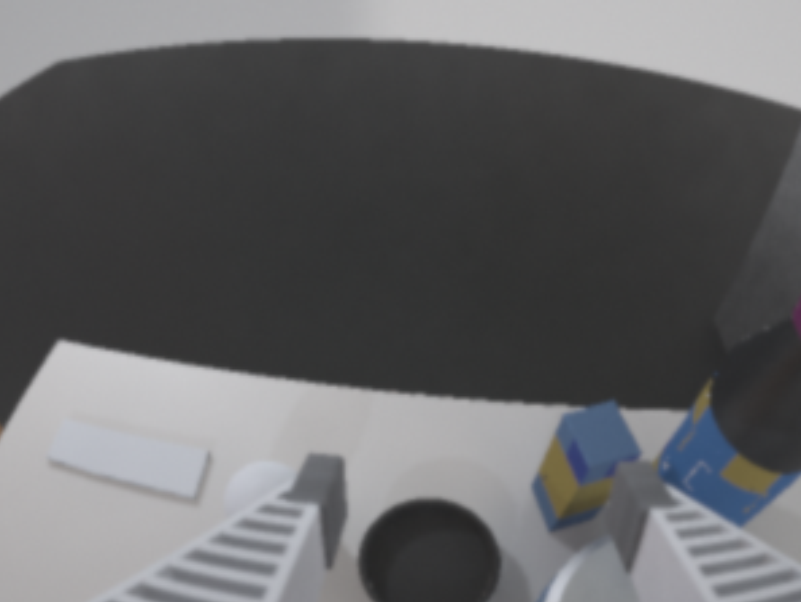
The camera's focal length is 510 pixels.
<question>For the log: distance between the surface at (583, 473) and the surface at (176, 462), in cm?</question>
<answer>19</answer>
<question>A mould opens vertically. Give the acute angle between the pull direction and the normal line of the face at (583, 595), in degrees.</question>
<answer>0</answer>
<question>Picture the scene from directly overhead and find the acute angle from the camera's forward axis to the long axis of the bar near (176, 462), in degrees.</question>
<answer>84</answer>
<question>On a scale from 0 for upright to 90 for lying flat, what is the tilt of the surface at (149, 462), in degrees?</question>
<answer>90</answer>
